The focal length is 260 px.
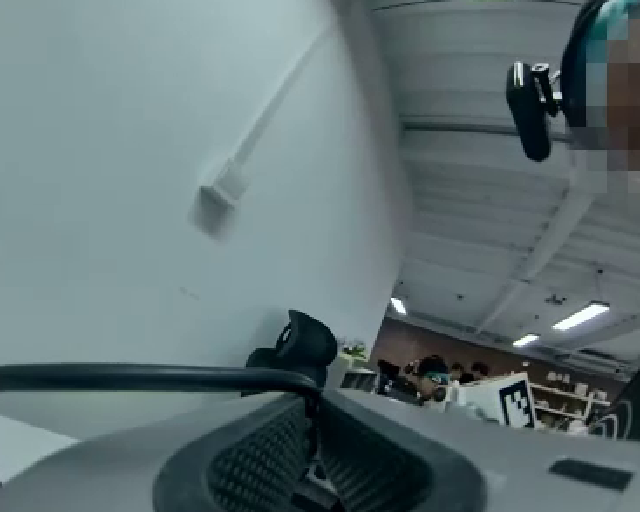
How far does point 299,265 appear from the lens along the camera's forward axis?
0.981 m

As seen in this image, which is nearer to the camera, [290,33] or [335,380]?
[290,33]

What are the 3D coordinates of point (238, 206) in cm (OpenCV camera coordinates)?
(-21.8, -13.3, 67.6)

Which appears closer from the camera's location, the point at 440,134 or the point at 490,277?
the point at 440,134

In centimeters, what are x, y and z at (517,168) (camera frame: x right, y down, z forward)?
(119.6, -53.6, 135.2)

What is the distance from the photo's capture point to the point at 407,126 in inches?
68.32

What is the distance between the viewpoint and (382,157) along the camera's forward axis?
1.513 m

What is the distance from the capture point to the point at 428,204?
246.0cm

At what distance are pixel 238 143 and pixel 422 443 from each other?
70.6 cm

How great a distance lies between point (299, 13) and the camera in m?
0.685

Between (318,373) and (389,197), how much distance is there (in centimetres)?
125.6

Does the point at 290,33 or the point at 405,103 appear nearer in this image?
the point at 290,33

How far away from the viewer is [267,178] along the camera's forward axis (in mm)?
752

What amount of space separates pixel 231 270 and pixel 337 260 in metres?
0.636

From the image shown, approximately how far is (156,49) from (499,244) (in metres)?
3.093

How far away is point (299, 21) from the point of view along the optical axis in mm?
698

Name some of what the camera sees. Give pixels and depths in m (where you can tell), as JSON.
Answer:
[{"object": "plug", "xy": [225, 183], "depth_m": 0.576}, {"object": "cord", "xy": [103, 378]}]

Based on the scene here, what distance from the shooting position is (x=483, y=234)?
8.155ft
